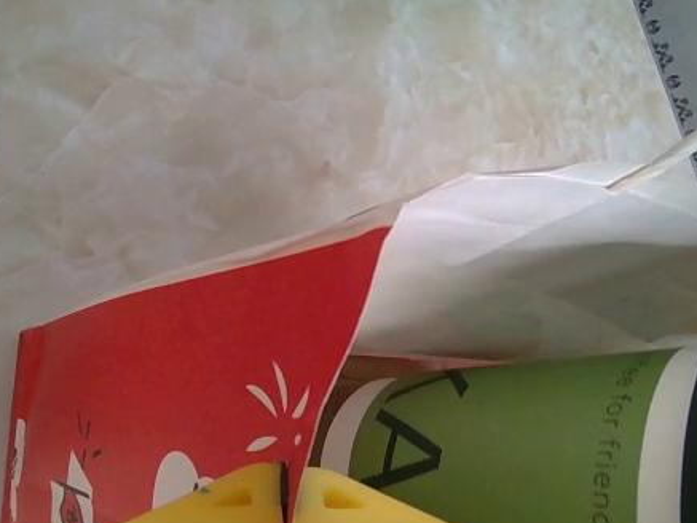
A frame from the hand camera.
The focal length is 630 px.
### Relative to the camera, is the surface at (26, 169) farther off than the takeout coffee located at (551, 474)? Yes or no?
yes

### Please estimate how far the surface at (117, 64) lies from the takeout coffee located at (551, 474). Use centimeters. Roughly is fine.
~29cm

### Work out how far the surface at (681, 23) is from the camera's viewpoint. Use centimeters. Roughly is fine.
~65cm

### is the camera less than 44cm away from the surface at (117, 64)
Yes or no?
yes

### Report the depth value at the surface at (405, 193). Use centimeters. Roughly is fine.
~42cm

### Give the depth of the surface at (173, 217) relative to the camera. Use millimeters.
~330mm

